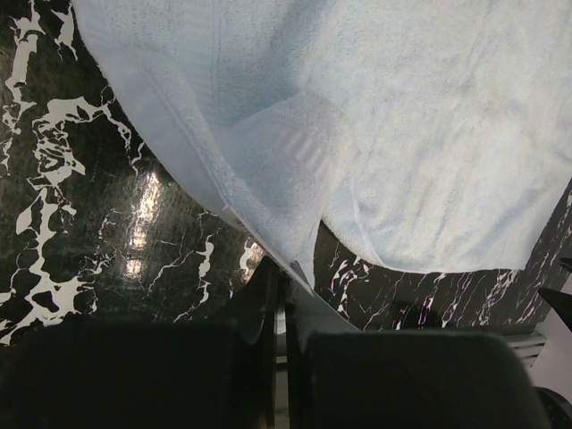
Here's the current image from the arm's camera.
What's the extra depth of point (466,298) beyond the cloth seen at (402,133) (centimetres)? Something like 18.4 cm.
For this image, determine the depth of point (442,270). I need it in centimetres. I'd say 43.4 cm.
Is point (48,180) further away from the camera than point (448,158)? no
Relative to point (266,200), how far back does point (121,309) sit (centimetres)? It's 7.3 cm deeper.
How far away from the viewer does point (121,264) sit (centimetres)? I'd say 23.2 cm.
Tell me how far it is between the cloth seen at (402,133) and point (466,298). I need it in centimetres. About 30.6 cm apart.
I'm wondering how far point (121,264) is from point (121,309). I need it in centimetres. I get 3.6 cm.
